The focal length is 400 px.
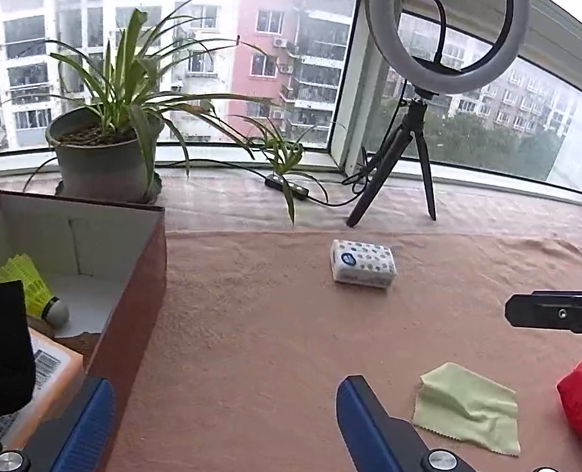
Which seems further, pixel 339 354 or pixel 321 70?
pixel 321 70

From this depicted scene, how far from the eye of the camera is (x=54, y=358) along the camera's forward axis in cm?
23.3

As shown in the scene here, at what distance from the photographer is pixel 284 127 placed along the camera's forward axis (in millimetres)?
673

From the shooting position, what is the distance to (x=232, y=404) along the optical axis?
31.2cm

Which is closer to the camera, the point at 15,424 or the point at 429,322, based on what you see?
the point at 15,424

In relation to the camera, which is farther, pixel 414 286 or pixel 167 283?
pixel 414 286

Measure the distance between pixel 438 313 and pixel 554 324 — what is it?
0.282 m

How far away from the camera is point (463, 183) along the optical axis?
79.9cm

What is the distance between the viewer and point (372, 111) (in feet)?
2.036

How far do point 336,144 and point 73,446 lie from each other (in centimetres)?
66.8

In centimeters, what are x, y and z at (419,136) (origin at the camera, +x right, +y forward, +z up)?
(19.2, 55.6, 14.8)

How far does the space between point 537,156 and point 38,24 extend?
1.081 meters

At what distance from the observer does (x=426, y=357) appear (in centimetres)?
39.8

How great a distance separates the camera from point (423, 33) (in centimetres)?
61.3

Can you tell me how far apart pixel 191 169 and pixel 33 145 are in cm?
27.9

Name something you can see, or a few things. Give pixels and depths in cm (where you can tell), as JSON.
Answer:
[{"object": "tissue pack", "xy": [364, 264], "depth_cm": 45.7}, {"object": "tripod", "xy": [420, 118], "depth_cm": 53.8}, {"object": "yellow shuttlecock", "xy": [28, 279]}, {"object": "brown box", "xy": [131, 314], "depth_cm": 27.6}, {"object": "potted plant", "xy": [105, 153], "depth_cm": 41.0}, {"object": "pale green cloth", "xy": [469, 407], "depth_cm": 35.0}]

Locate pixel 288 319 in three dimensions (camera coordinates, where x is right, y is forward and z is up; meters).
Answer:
(-0.002, 0.404, -0.086)

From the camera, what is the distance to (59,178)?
54.0 centimetres
